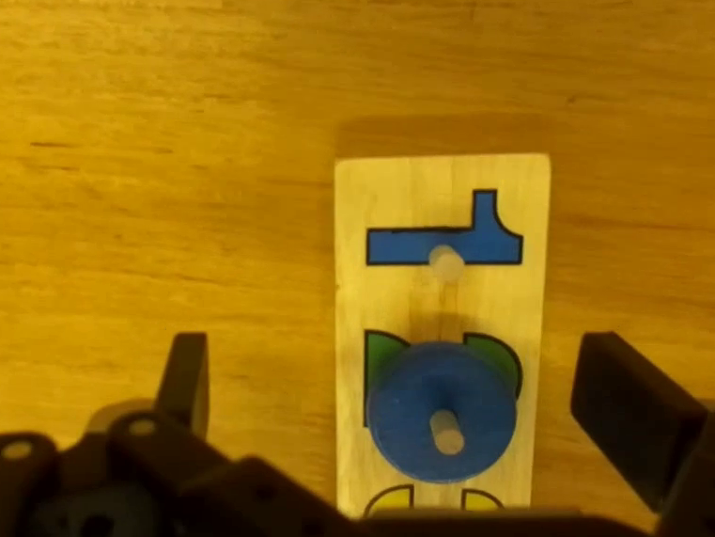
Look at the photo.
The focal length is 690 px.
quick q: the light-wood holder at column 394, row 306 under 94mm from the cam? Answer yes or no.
No
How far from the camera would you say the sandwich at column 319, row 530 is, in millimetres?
I don't see the sandwich anywhere in the frame.
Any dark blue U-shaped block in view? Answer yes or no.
No
